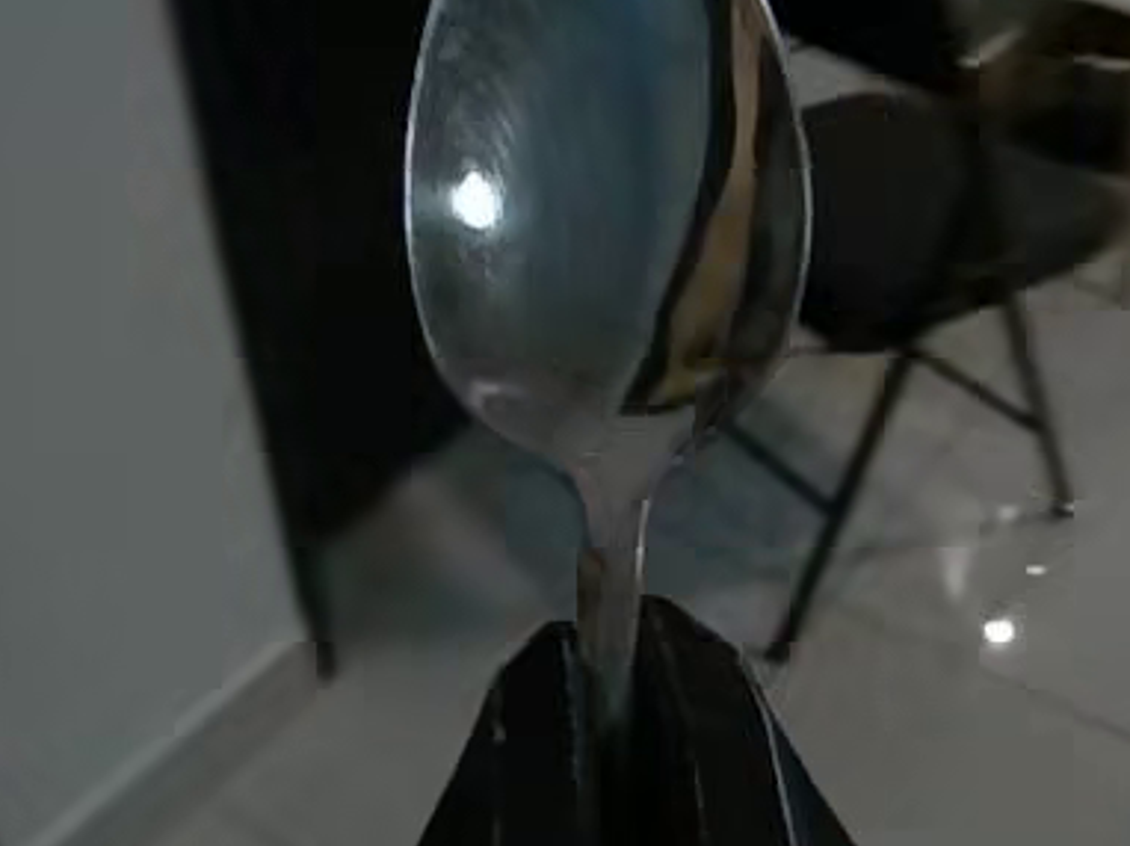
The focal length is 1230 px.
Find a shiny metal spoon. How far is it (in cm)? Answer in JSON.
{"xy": [607, 161], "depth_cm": 11.4}
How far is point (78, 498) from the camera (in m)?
0.856
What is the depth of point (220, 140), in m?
0.841
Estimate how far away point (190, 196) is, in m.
0.838
